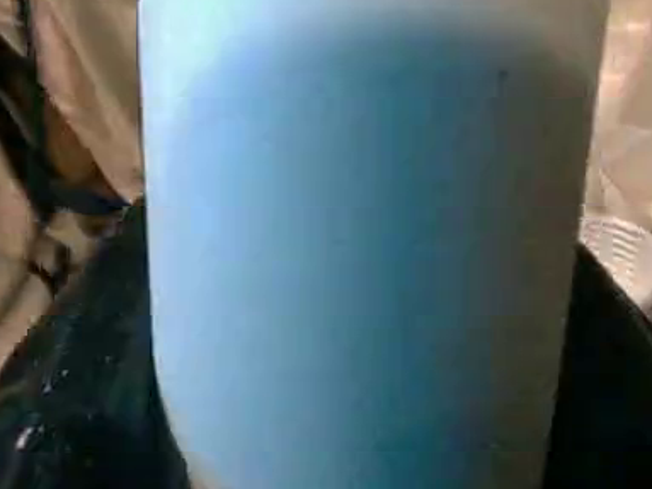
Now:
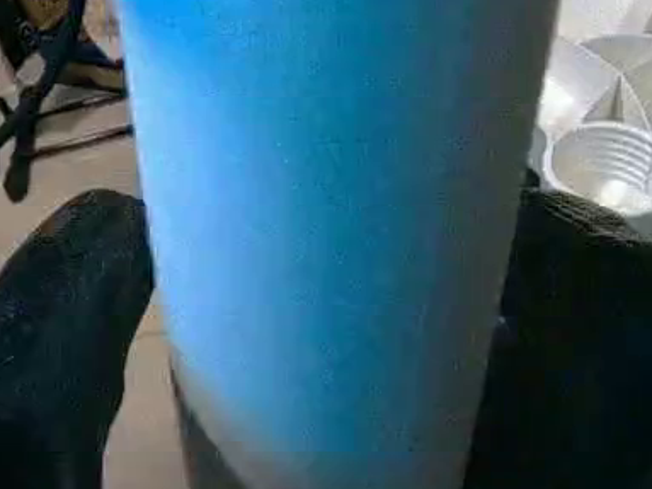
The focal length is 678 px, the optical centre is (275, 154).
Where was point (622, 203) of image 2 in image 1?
hidden
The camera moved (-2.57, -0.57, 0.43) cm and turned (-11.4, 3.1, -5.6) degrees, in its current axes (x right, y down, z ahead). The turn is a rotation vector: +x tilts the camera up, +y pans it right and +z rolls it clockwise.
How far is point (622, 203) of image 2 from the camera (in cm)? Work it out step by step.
Match in image 1: hidden, so can't triangulate
Depth ≈ 26.1 cm
